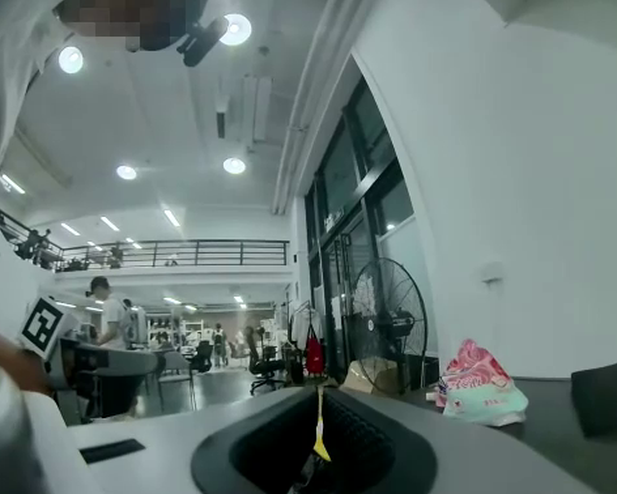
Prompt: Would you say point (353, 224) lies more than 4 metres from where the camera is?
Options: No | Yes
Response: No

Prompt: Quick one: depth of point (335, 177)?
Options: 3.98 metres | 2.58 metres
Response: 3.98 metres

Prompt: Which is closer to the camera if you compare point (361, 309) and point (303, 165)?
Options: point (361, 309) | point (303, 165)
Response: point (361, 309)

